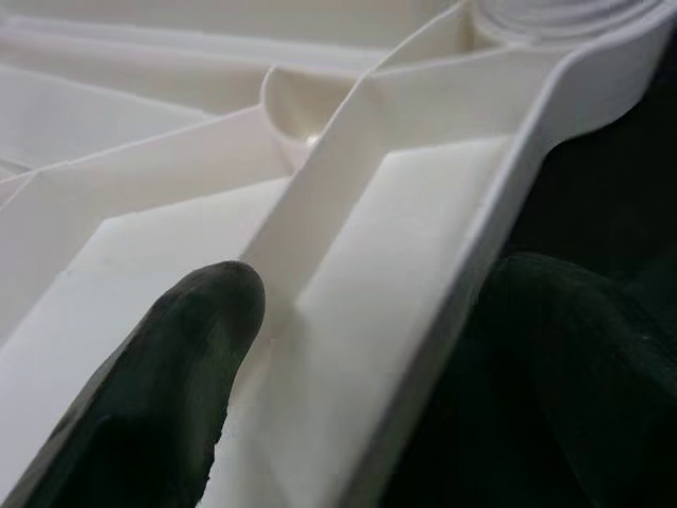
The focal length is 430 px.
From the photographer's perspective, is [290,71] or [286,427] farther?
[290,71]

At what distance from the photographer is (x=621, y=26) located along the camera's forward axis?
0.356 ft

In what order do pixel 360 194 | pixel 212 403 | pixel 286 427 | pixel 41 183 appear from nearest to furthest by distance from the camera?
pixel 212 403 → pixel 286 427 → pixel 360 194 → pixel 41 183

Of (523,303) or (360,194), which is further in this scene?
(360,194)

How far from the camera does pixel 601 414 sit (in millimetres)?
64

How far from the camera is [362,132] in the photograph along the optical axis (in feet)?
0.473

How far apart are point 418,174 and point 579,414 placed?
91 millimetres

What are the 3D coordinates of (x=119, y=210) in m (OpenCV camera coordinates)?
(-0.109, -0.021, 0.205)

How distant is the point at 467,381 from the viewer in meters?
0.098

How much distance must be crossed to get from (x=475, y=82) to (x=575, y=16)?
0.094 feet

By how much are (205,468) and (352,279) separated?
6.9 cm

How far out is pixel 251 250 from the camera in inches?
4.81

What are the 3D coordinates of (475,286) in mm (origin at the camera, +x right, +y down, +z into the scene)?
(32, 8, 104)

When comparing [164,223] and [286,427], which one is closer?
[286,427]

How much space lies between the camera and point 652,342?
0.060 m

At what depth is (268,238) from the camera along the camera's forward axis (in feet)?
0.412

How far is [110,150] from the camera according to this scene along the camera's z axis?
0.620ft

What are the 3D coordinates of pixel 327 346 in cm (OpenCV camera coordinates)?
(-0.5, 2.5, 11.7)

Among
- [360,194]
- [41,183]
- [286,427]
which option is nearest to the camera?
[286,427]

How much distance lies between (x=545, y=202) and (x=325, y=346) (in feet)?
0.238

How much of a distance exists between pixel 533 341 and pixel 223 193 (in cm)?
14.0

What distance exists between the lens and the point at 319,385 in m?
0.109

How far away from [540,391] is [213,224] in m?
0.137
